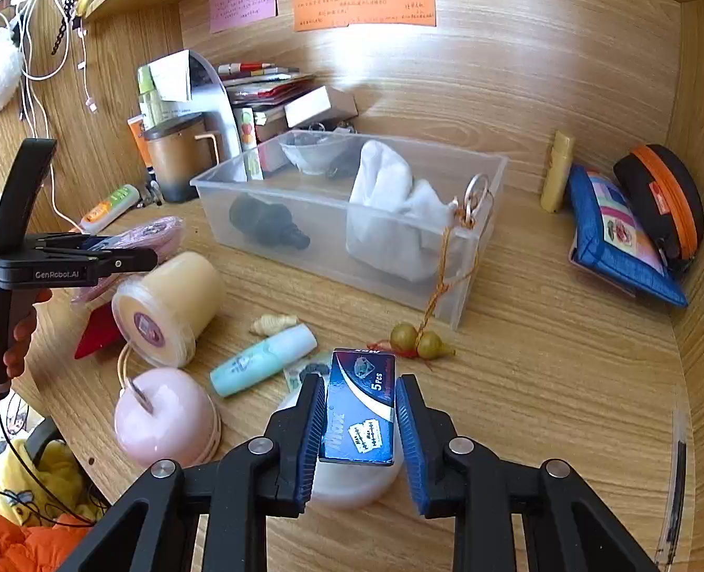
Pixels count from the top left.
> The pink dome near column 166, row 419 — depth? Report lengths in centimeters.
13.1 cm.
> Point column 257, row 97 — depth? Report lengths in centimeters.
34.9 cm.
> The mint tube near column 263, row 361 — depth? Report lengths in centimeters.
18.8 cm.
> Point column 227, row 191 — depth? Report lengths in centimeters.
24.9 cm.
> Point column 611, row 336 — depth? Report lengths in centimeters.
19.6 cm.
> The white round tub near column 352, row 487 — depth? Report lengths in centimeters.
11.6 cm.
